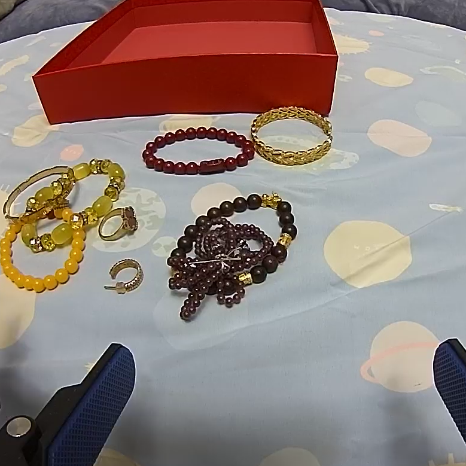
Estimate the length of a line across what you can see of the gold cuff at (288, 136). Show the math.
Physical size ≈ 5.7 cm
Opposite edges: (251, 136), (332, 136)
Apparent size = 332 − 251 = 81 px
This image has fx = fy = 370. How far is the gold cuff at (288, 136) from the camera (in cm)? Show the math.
Distance = focal length × physical size / apparent size = 370 × 5.7 / 81 = 26.0 cm
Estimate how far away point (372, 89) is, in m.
0.302
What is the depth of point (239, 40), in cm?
36.6
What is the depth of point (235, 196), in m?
0.211
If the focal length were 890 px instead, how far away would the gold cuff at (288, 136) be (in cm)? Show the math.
Distance = focal length × physical size / apparent size = 890 × 5.7 / 81 = 62.6 cm
